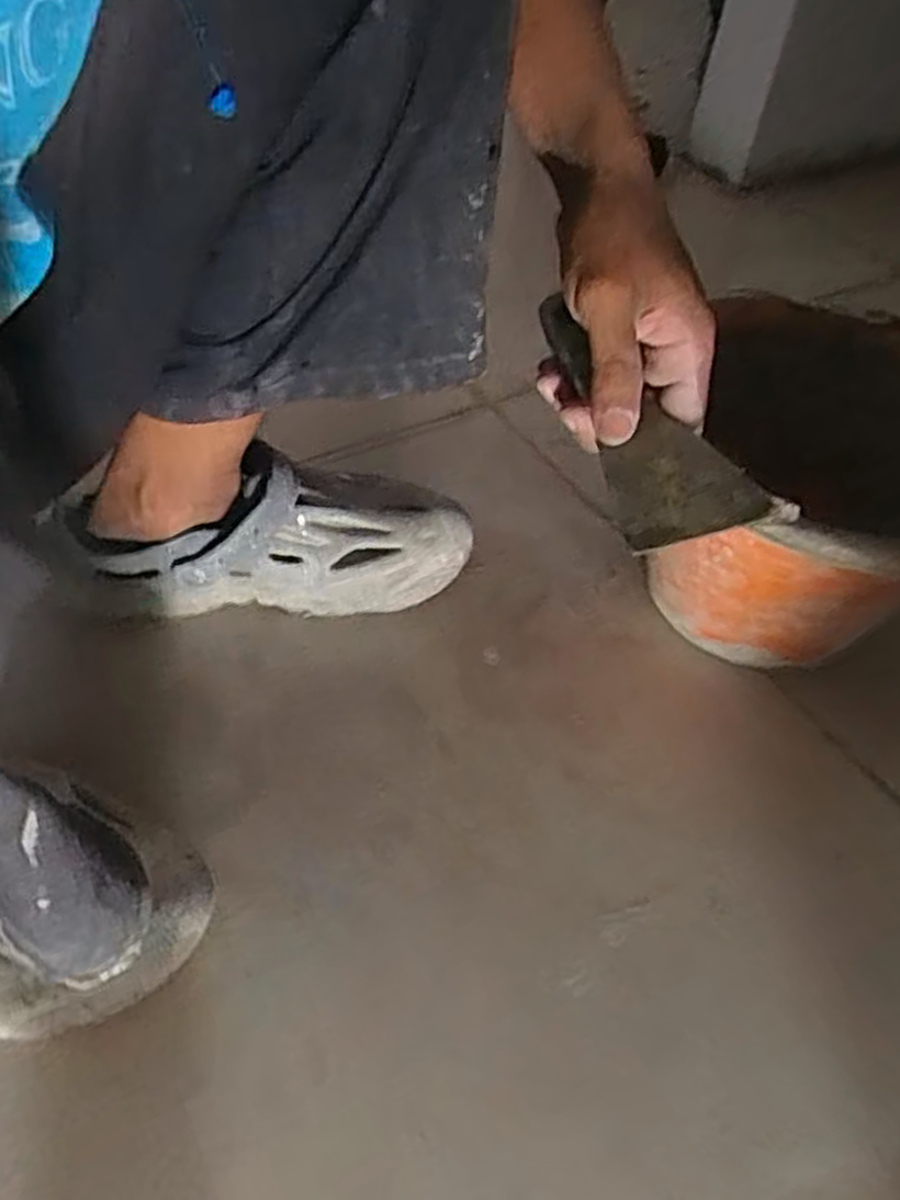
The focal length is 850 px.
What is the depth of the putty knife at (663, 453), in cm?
37.9
